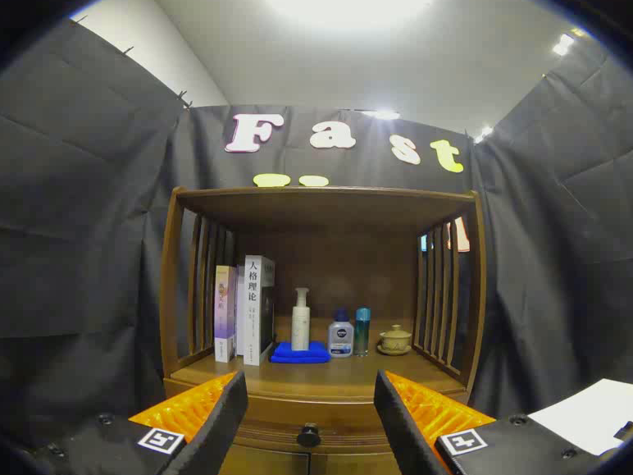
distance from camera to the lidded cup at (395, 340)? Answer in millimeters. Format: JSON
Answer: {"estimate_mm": 591}
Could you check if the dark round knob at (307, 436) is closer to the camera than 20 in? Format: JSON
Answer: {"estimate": true}
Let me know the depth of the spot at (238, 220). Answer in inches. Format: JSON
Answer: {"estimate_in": 24.7}
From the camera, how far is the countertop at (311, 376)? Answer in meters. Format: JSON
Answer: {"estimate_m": 0.448}
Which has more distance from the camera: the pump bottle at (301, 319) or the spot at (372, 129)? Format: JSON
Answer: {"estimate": "spot at (372, 129)"}
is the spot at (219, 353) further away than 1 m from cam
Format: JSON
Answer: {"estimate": false}
